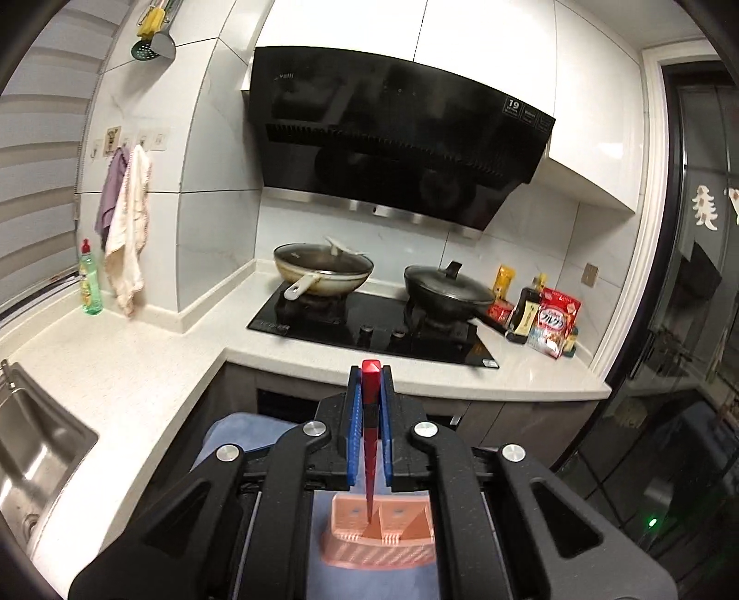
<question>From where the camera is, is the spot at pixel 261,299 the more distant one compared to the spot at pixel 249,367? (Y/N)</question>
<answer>Y</answer>
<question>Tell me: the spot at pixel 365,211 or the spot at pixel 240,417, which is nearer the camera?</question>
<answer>The spot at pixel 240,417</answer>
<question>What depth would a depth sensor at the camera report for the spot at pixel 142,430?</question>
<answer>33.4 centimetres</answer>
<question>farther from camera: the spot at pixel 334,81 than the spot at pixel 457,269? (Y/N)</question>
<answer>N</answer>
